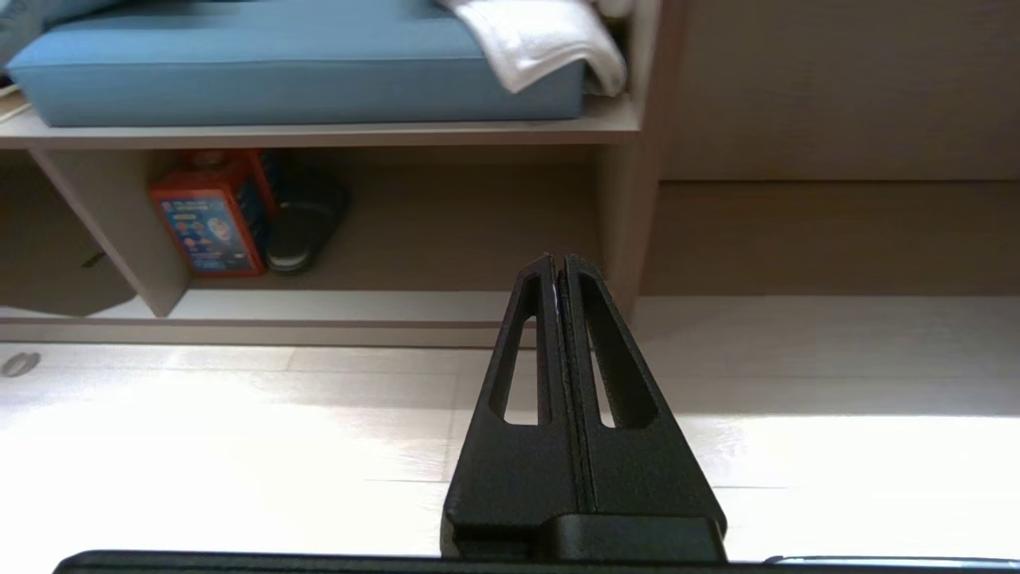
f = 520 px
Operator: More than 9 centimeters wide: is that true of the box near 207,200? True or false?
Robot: True.
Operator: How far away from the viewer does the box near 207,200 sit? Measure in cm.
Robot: 87.5 centimeters.
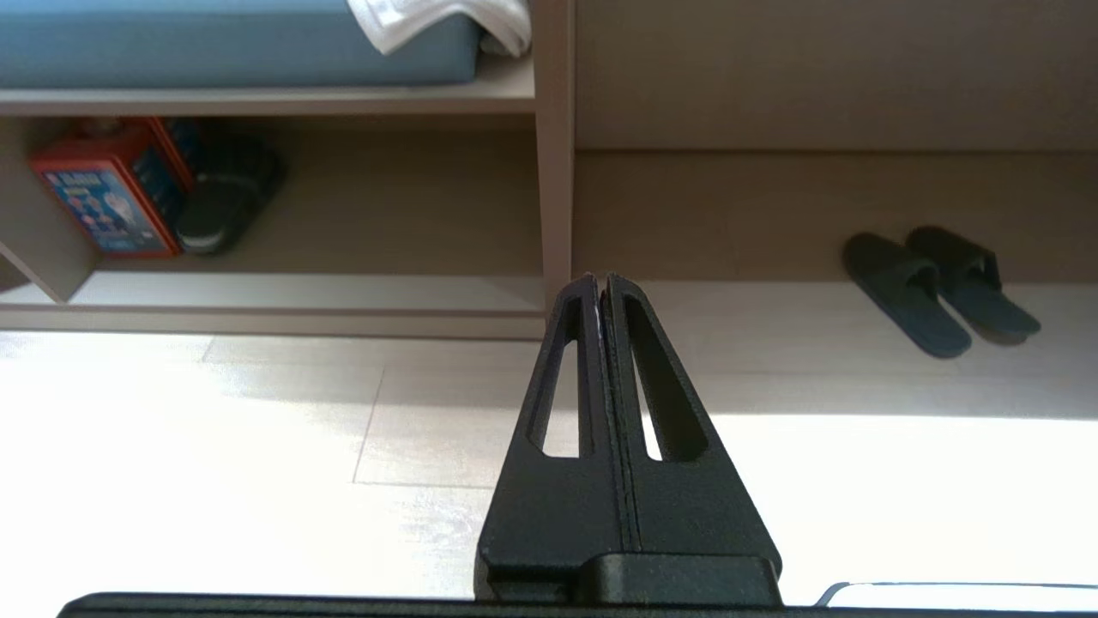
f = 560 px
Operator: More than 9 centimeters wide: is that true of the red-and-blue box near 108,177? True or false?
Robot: True.
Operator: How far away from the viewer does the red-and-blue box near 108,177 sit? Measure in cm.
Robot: 84.5 centimeters.
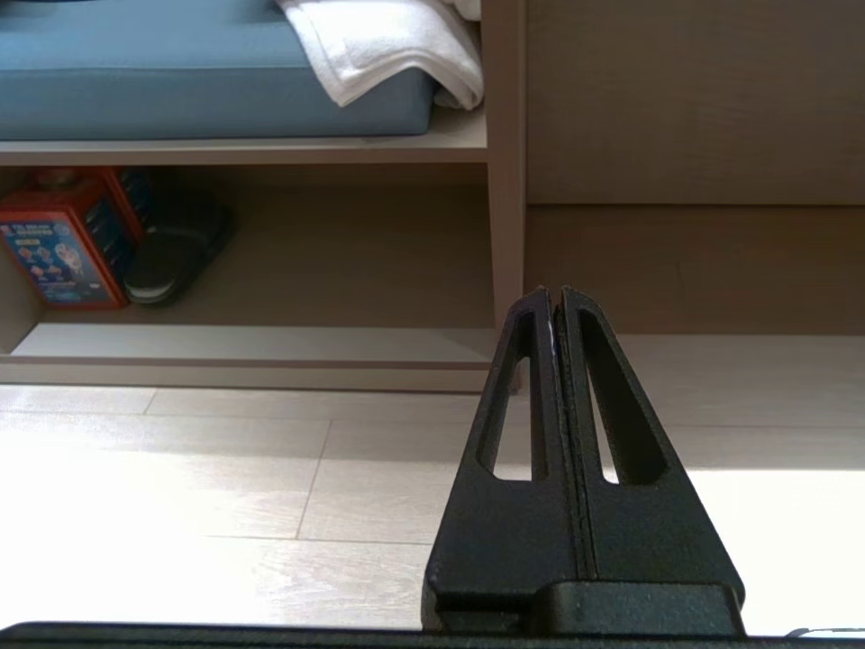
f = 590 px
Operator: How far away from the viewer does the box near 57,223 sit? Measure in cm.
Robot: 88.4 centimeters.
